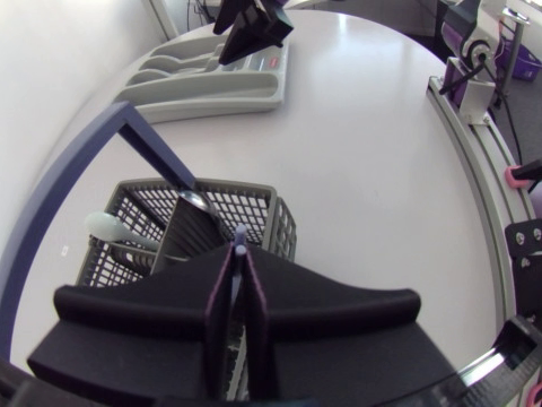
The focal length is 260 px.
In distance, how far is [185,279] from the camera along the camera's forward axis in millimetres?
60

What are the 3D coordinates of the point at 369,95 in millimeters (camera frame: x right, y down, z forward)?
(172, -177, 384)

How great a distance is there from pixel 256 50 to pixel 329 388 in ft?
0.944

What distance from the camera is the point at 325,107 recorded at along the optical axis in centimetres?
38.2

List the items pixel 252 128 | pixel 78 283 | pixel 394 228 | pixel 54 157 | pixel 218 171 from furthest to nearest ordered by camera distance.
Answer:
1. pixel 54 157
2. pixel 252 128
3. pixel 218 171
4. pixel 394 228
5. pixel 78 283

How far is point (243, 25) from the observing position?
205mm

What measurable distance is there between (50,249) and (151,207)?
305 mm

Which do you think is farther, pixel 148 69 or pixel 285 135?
pixel 148 69

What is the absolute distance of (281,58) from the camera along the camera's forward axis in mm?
426

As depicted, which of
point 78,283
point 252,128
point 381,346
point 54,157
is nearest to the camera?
point 381,346

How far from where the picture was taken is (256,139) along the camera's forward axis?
14.54 inches

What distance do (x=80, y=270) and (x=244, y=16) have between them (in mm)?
280

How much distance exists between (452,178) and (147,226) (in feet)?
1.249

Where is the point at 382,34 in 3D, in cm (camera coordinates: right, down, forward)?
(29.7, -41.0, 49.8)

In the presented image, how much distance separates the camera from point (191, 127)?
16.18 inches

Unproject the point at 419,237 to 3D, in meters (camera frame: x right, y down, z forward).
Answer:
(0.170, 0.041, 0.255)

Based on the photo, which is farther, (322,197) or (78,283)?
(322,197)

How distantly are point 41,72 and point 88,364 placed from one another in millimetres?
810

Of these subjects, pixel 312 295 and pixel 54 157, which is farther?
pixel 54 157

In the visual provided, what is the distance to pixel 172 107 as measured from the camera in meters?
0.383

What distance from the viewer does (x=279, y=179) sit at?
0.326 metres

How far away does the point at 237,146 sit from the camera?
0.368 metres

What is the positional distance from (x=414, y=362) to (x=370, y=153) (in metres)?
0.324
